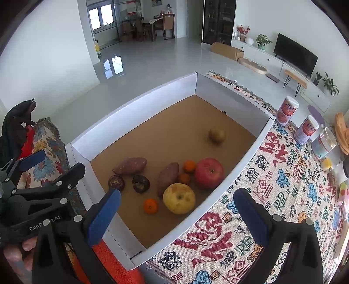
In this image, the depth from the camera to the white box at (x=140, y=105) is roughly 13.6 inches.
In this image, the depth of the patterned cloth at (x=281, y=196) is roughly 11.0 inches.
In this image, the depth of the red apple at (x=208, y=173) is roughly 10.4 inches.
